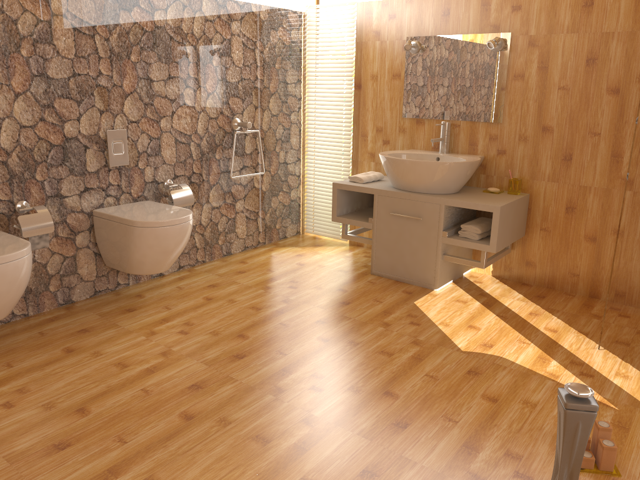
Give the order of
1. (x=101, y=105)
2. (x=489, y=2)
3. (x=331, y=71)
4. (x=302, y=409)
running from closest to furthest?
(x=302, y=409), (x=101, y=105), (x=489, y=2), (x=331, y=71)

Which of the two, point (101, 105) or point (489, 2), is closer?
point (101, 105)

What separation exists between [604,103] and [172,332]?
8.56ft

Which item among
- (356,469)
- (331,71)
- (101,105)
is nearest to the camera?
(356,469)

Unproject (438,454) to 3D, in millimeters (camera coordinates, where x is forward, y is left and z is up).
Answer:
(1865, -399, -720)

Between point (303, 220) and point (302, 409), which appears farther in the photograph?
point (303, 220)

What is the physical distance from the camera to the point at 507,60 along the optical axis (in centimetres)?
331

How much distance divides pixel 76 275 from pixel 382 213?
1.82 m

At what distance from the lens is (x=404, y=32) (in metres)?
3.69

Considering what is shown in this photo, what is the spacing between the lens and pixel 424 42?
3607 millimetres

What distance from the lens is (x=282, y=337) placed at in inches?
106

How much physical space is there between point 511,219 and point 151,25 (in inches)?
91.7

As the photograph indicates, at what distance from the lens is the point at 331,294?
10.8ft

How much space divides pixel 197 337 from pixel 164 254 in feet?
1.69

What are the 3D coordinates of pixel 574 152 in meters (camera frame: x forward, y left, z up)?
(3.19, -1.46, 0.51)

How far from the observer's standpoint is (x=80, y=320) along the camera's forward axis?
2.86m

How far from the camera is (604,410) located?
213cm

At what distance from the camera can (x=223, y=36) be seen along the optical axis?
3546 mm

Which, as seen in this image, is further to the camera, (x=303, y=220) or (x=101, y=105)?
(x=303, y=220)

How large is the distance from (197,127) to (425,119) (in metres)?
1.50

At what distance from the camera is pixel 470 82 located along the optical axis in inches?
137

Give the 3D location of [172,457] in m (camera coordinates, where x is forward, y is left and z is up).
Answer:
(1.83, 0.49, -0.72)

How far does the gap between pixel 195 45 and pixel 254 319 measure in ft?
5.67
